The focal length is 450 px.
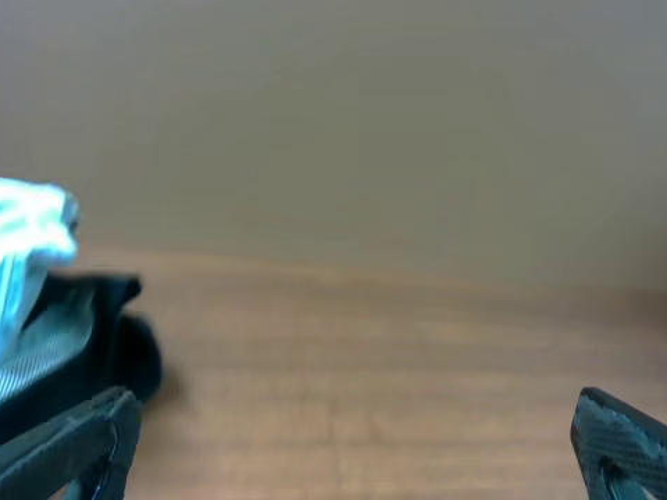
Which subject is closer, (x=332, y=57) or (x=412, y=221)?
(x=332, y=57)

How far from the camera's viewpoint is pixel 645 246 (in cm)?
69.3

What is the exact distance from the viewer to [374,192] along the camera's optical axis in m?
0.611

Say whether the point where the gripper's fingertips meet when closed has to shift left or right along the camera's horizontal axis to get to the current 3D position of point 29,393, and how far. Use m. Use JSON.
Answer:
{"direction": "left", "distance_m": 0.181}

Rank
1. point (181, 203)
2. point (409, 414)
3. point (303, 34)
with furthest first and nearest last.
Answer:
point (181, 203), point (303, 34), point (409, 414)

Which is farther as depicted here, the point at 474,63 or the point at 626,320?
the point at 626,320

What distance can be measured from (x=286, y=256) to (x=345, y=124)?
19.9 centimetres

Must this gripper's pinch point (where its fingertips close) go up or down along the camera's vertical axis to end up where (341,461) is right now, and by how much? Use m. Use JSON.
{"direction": "down", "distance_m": 0.125}

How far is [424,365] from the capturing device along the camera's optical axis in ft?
1.515

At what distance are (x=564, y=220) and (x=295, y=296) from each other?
1.377 ft

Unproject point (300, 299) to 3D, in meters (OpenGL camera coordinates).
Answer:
(-0.038, -0.060, -0.553)

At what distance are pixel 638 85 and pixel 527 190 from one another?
19.6 centimetres

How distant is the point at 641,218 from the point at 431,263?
338mm

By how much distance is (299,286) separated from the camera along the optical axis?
578 millimetres

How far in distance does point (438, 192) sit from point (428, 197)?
1.5cm

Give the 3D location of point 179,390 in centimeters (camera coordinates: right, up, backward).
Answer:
(-12.7, -11.8, -38.2)

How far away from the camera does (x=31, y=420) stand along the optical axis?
27.3cm

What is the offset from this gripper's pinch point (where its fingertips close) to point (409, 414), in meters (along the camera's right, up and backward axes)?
(0.063, -0.111, -0.299)

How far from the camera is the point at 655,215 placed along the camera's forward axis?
66.8 cm

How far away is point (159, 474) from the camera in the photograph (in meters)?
0.308

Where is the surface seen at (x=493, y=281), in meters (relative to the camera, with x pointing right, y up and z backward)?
(0.249, -0.048, -0.685)

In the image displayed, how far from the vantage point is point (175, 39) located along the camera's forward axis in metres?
0.512

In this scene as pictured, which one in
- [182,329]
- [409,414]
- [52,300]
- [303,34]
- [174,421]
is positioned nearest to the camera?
[52,300]

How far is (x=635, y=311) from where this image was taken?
66.1cm

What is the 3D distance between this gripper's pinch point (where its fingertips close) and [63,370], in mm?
268

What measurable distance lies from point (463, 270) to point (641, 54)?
1.211 feet

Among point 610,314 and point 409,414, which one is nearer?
point 409,414
